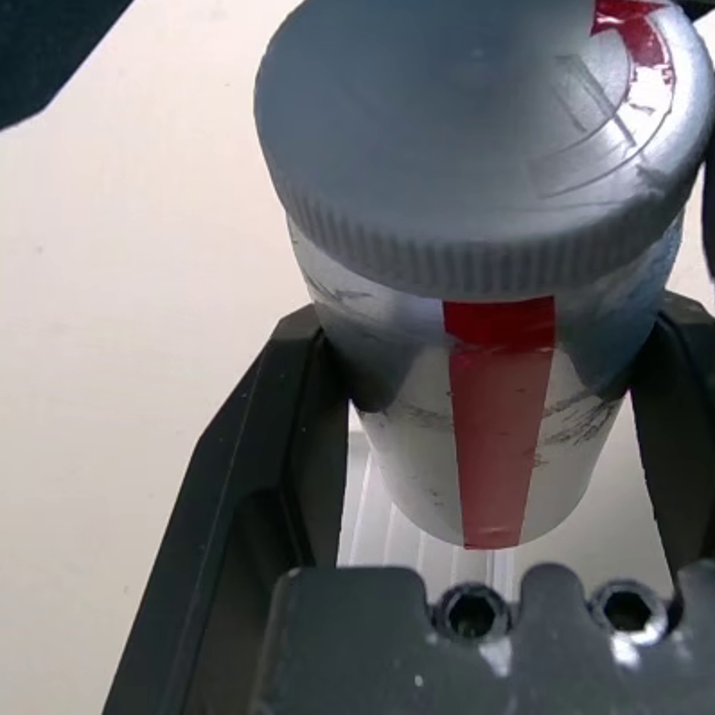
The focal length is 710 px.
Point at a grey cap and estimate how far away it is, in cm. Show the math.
Pixel: (484, 112)
Edges: (255, 119), (712, 119)
Apparent size = 712 - 255 = 457 px
Real size ≈ 5.1 cm
Distance from the camera = focal length × real size / apparent size = 710 × 5.1 / 457 = 7.9 cm
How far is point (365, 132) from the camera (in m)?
0.077
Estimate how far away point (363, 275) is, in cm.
8.1
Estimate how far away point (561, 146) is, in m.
0.075
